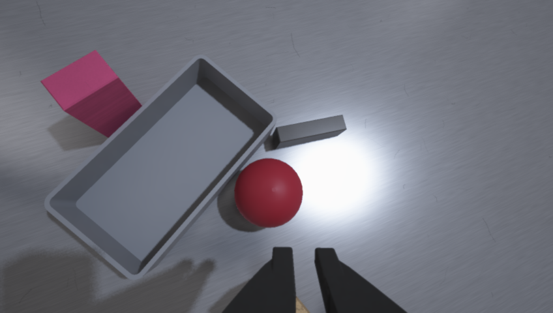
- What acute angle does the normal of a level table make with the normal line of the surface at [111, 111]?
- 90 degrees
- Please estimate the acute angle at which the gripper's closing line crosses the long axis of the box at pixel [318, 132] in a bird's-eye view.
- 15 degrees
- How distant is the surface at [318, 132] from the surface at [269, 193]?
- 8.1 cm
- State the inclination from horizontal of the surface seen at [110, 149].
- 90 degrees
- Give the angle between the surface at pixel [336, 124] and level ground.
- 0 degrees
